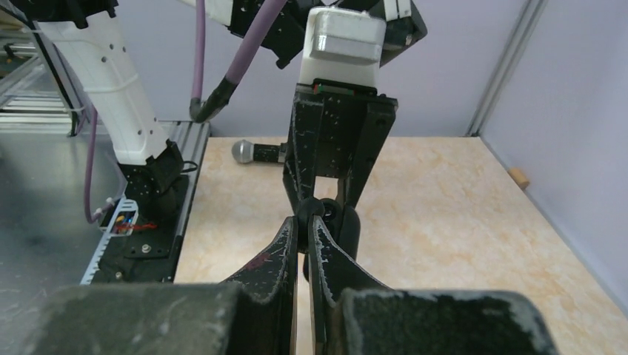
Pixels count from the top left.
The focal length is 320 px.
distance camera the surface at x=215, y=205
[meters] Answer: The depth is 0.612 m.
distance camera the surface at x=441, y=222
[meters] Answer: The depth is 0.620 m.
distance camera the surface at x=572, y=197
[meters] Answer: The depth is 0.625 m.
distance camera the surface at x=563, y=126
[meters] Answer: The depth is 0.642 m.
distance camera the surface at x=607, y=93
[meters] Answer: The depth is 0.557 m.
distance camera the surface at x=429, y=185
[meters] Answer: The depth is 0.698 m.
